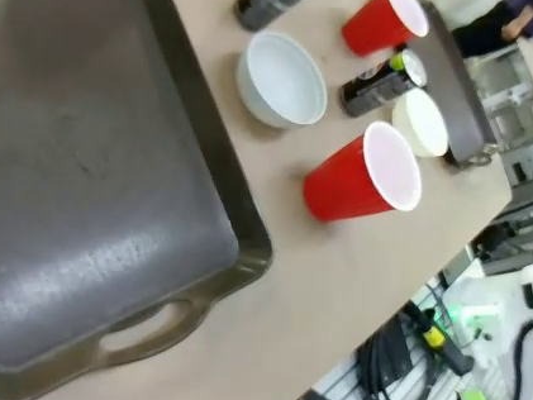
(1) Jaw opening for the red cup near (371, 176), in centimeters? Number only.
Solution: 7.9
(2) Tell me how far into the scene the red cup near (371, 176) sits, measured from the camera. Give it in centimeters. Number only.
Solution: 43.5
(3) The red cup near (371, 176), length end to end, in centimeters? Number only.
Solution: 12.6
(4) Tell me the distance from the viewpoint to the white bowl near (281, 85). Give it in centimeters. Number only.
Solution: 51.3
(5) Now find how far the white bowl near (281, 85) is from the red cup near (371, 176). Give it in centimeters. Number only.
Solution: 16.9
